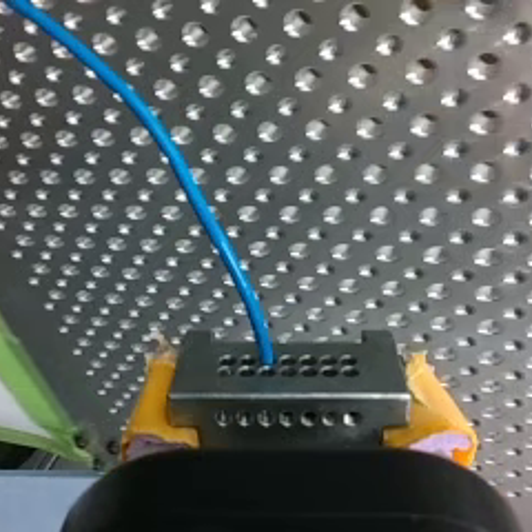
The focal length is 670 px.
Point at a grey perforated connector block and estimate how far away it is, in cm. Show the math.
Location: (315, 402)
Opposite edges: (171, 390), (406, 390)
Apparent size = 406 - 171 = 235 px
Actual size ≈ 4.3 cm
Distance = focal length × actual size / apparent size = 670 × 4.3 / 235 = 12.3 cm
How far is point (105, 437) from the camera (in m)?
0.494
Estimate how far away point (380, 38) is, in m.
0.222
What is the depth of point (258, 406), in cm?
12.1
